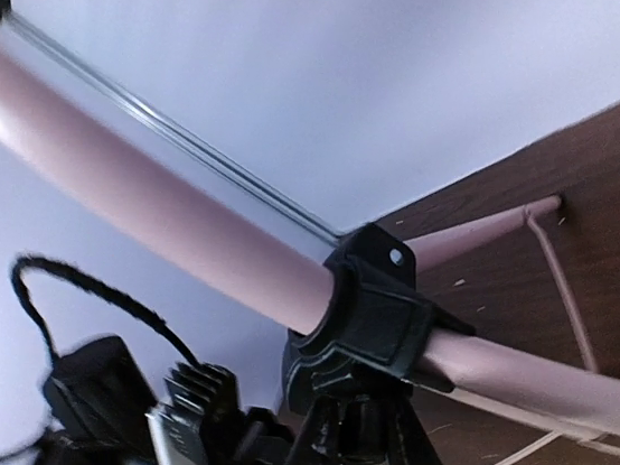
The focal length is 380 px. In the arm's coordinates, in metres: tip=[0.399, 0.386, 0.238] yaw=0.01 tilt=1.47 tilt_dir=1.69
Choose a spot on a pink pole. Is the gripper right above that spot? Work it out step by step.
Pink pole: pixel (74, 152)
Where the gripper would land: below the image
Error right in the image ~ 0.001 m
Error up in the image ~ 0.021 m
Image right, in the arm's axes = (cos(yaw), sin(yaw)) = (cos(0.01), sin(0.01)) = (1.000, 0.010)
Image up, in the arm's axes = (-sin(yaw), cos(yaw)) = (-0.010, 1.000)
Move = error right * image right + error up * image up = 0.001 * (1.000, 0.010) + 0.021 * (-0.010, 1.000) = (0.001, 0.021) m
New position = tip + move = (0.399, 0.386) + (0.001, 0.021) = (0.400, 0.407) m
Length of the move = sqrt(0.001**2 + 0.021**2) = 0.021 m
Lined up (within 0.02 m)? 0.021 >= 0.02, so no
